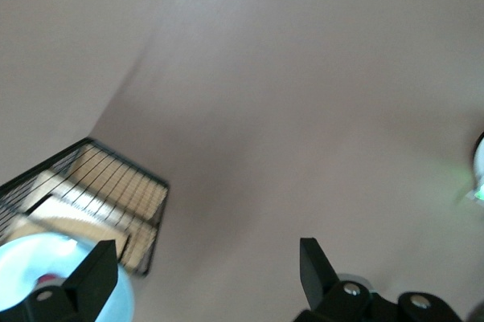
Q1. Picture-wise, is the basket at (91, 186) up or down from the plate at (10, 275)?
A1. up

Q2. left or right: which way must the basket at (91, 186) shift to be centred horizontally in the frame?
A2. right

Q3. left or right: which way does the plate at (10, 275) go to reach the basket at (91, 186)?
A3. right

